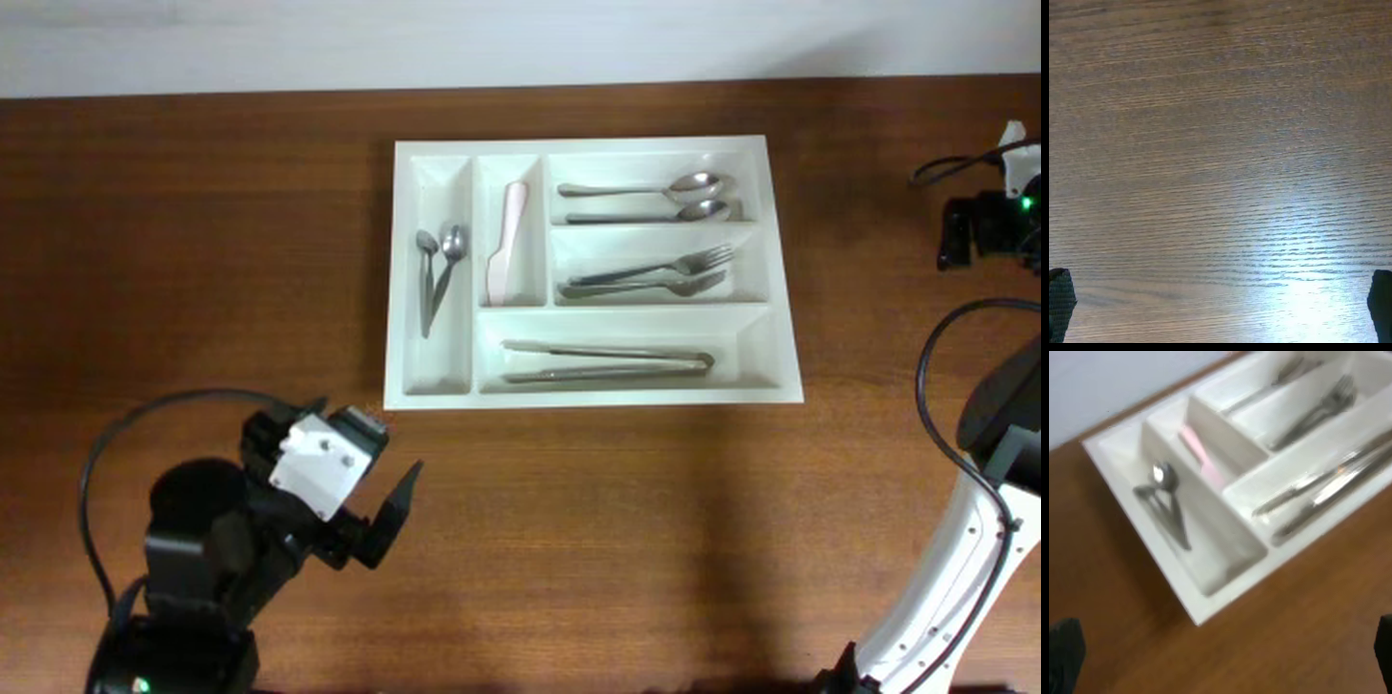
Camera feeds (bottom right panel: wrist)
The tray near 1211,607 sits 173 mm from the gripper's fingertips.
